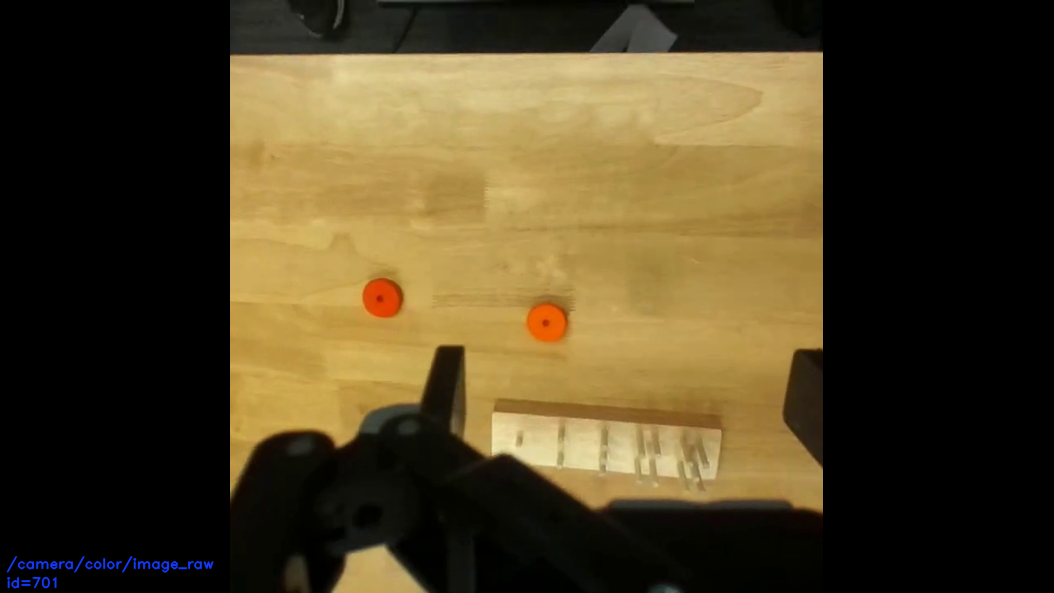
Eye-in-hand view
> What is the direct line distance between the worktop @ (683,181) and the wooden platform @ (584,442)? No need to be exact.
Around 26 cm.
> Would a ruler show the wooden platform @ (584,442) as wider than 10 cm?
No.
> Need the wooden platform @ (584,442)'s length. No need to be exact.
Around 22 cm.
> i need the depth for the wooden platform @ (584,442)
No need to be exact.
Around 58 cm.
